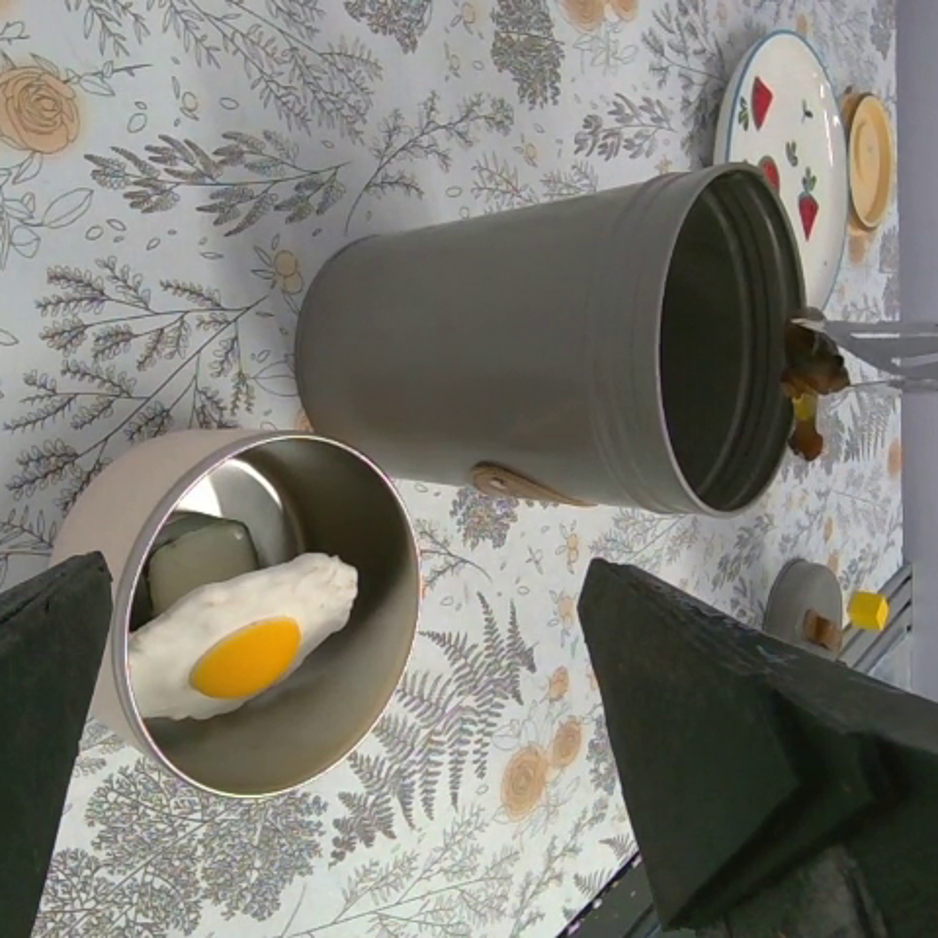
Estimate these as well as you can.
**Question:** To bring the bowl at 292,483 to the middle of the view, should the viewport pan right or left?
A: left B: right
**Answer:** A: left

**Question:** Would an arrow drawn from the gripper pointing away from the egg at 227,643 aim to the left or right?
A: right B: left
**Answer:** A: right

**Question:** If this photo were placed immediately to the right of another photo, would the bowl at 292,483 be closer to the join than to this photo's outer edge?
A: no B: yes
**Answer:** B: yes

